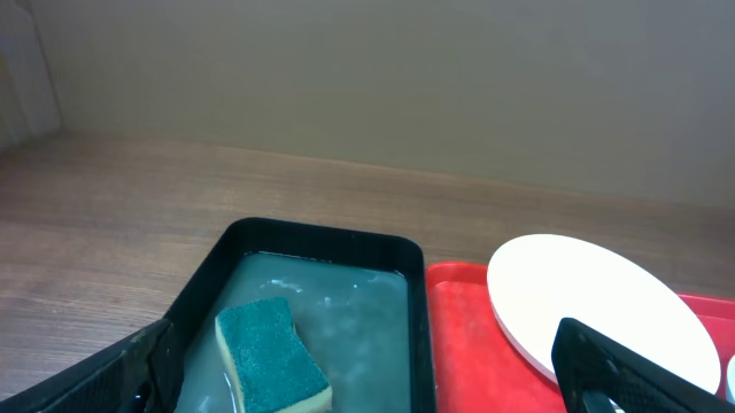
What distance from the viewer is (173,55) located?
0.57 m

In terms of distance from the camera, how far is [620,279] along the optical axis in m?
0.37

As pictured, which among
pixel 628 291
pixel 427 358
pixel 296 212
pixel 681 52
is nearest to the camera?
pixel 427 358

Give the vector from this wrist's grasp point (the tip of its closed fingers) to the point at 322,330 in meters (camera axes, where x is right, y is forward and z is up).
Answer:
(-0.037, 0.213, -0.069)

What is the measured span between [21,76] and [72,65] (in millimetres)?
67

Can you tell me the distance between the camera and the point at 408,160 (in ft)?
2.06

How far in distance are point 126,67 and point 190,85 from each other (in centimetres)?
10.2

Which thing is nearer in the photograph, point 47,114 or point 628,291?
point 628,291

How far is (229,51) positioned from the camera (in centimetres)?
56.3

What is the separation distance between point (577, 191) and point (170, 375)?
0.68m

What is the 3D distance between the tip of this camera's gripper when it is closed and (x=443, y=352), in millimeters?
235

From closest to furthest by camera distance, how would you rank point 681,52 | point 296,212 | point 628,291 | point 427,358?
point 427,358, point 628,291, point 296,212, point 681,52

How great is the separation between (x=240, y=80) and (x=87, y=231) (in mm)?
312

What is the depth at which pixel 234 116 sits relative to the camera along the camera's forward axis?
61.4 centimetres

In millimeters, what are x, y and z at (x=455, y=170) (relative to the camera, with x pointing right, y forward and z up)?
(148, 632, 63)

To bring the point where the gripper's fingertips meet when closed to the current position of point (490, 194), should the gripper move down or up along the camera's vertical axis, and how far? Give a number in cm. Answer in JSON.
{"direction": "up", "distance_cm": 5.4}

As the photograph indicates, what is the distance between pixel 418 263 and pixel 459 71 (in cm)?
33.7

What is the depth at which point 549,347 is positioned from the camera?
12.25 inches

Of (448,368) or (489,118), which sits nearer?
(448,368)

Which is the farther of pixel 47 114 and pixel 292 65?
pixel 47 114

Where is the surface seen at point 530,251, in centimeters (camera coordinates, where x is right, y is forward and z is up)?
(16.9, 38.7, -4.6)

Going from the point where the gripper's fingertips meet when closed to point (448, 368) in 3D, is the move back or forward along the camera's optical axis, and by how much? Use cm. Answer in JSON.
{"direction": "forward", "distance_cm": 19.6}

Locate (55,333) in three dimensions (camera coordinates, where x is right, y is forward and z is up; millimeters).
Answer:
(-238, 281, -96)

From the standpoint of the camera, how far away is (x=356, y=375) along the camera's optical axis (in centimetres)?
27.6

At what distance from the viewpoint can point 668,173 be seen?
607 millimetres

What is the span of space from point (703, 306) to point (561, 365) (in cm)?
41.6

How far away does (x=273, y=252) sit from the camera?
0.39 metres
